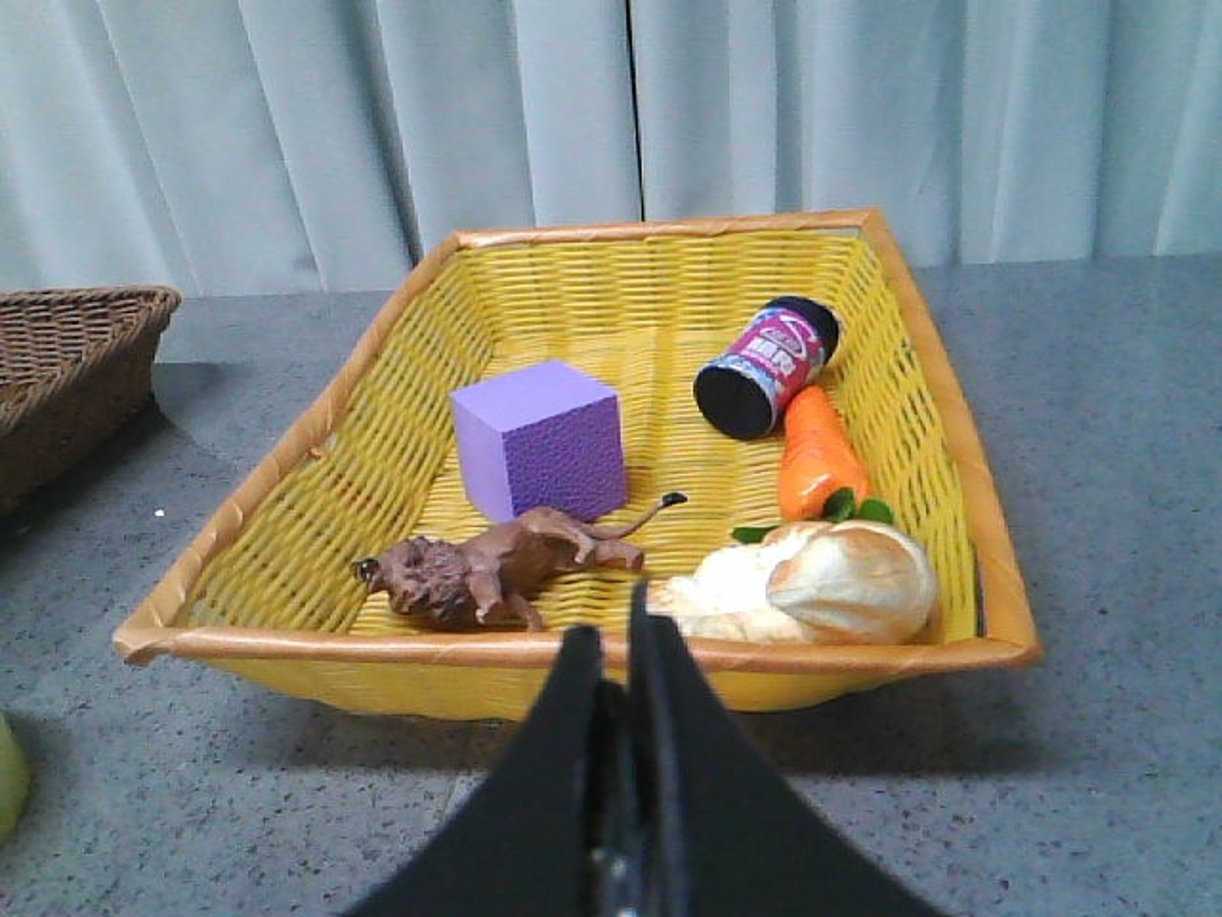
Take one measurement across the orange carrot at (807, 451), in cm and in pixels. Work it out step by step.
Actual span: about 3.2 cm
Opposite edges: (783, 451), (852, 451)
Span in the image = 852 - 783 = 69 px
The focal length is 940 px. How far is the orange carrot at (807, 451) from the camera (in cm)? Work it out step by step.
Distance = focal length * actual span / span in the image = 940 * 3.2 / 69 = 43.6 cm
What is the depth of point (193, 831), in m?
0.320
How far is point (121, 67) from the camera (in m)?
0.725
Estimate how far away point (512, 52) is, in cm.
69.9
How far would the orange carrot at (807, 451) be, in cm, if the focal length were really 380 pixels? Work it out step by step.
Distance = focal length * actual span / span in the image = 380 * 3.2 / 69 = 17.6 cm
